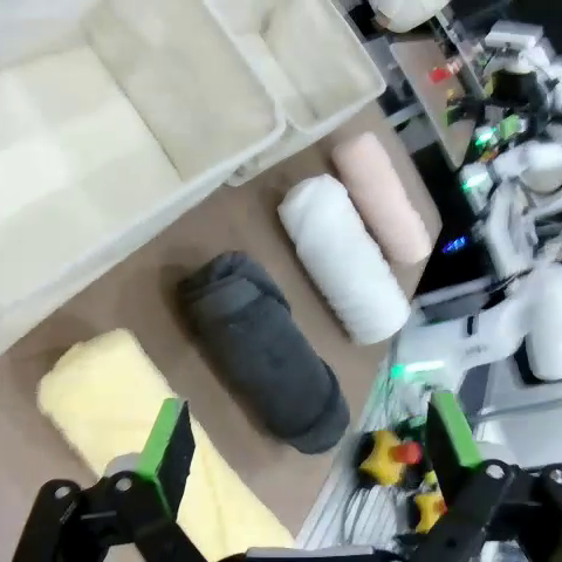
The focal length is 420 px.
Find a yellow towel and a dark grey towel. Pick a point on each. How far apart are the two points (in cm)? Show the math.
Yellow towel: pixel (104, 392), depth ≈ 22.5 cm
Dark grey towel: pixel (245, 328), depth ≈ 33.9 cm
Offset in the image plane ≈ 7.5 cm
Depth offset = 33.9 − 22.5 = 11.4 cm
Straight-line distance = √(offset in the image plane² + depth offset²) = √(7.5² + 11.4²) = 13.6 cm
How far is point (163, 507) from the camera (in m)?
0.09
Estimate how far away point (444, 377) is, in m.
0.89
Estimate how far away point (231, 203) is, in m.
0.45
